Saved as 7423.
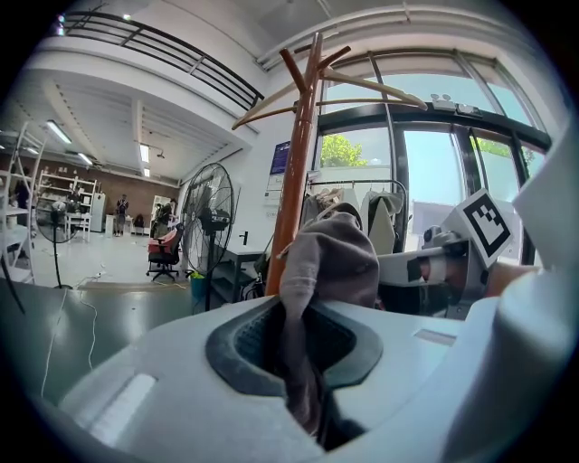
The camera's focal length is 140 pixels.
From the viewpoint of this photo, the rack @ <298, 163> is 0.18 meters away.
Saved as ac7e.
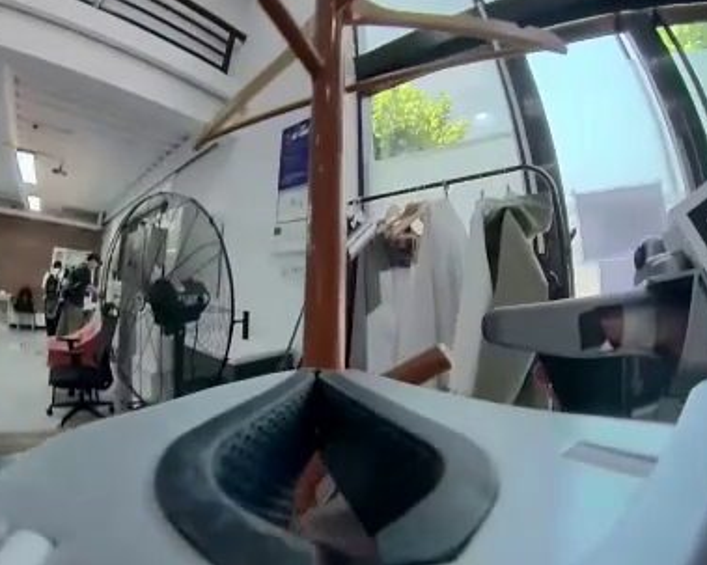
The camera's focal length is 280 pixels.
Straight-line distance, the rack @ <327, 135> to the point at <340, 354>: 0.17 meters.
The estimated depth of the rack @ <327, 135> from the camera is 0.21 meters.
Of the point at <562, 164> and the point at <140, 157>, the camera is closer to the point at <562, 164>.
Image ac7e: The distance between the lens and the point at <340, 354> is 0.21 meters.
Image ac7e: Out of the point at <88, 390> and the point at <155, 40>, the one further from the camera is the point at <88, 390>.
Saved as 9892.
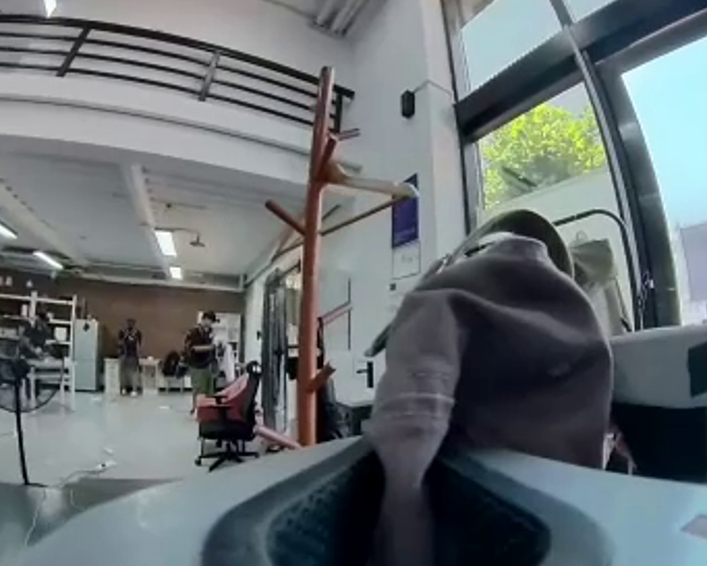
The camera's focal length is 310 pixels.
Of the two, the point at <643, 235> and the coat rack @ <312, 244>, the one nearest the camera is the coat rack @ <312, 244>.
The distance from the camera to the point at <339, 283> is 2.65 meters.
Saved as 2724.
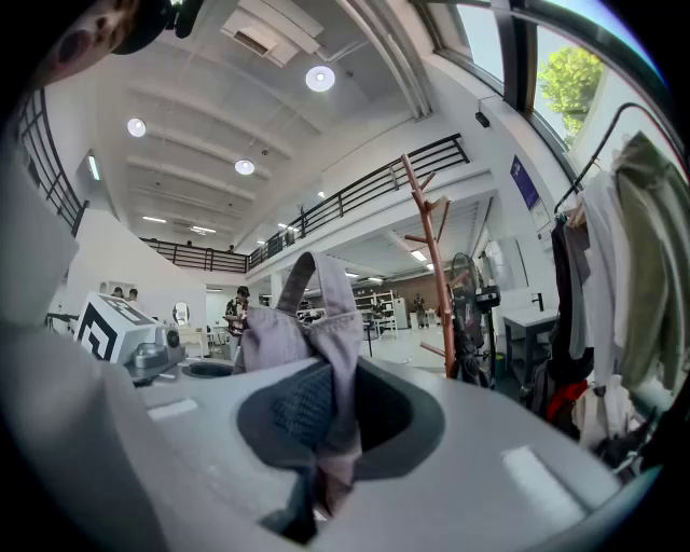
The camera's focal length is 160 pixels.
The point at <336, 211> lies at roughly 3.44 meters from the camera.
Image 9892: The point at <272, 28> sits 2.90 meters from the camera.
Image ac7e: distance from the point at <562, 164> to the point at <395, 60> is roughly 1.22 meters
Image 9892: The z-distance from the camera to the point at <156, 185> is 2.98 meters.
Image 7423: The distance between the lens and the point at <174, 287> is 1.68 meters.
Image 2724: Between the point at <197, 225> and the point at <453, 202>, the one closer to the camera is the point at <453, 202>.
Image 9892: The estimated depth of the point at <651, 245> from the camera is 0.94 meters.
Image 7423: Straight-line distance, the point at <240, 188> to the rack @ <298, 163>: 2.11 meters.
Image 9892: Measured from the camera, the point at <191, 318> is 5.47 meters away.
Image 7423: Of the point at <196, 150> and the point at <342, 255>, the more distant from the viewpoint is the point at <196, 150>.
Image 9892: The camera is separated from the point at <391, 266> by 2.09 meters.
